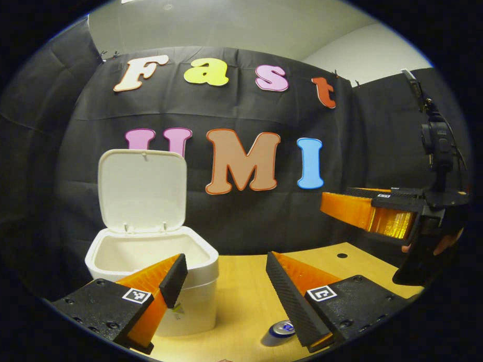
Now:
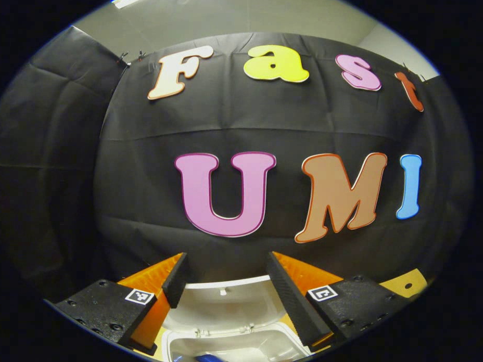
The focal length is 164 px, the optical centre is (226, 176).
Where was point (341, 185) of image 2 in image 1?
[237, 151]
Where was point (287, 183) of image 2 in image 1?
[200, 149]
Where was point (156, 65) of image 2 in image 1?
[124, 65]
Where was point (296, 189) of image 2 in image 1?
[206, 154]
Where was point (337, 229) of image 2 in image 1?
[240, 187]
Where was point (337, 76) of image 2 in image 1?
[251, 81]
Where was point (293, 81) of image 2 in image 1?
[215, 85]
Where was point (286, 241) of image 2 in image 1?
[201, 194]
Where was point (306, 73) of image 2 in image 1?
[226, 79]
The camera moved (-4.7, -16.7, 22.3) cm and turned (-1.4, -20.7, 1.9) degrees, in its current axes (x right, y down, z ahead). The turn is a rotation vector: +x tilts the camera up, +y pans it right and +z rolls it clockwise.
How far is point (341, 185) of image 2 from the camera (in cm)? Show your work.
In image 1: (237, 151)
Lens distortion: too large to triangulate
Estimated depth ≈ 38.3 cm
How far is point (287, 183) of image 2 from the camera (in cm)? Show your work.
In image 1: (200, 149)
Lens distortion: too large to triangulate
Estimated depth ≈ 43.1 cm
